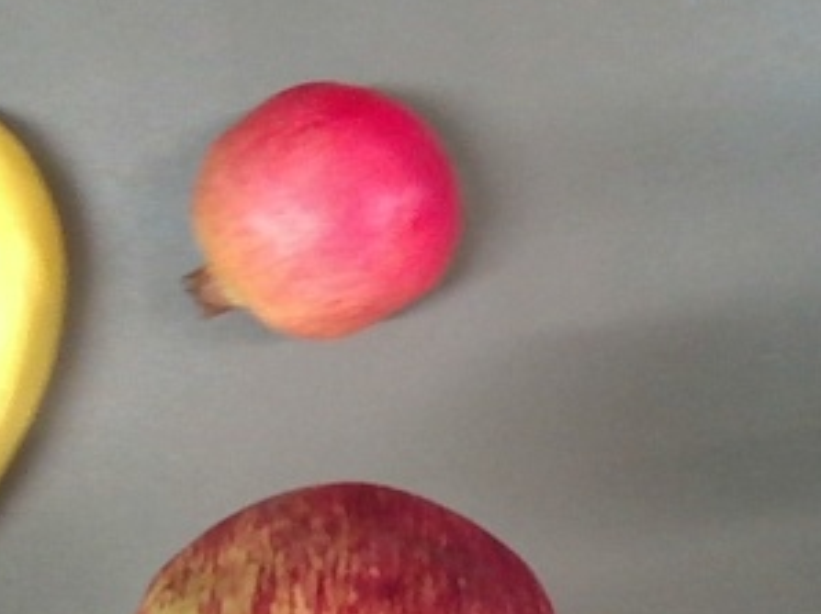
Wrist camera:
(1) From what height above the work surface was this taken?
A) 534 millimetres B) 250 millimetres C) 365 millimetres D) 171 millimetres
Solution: C
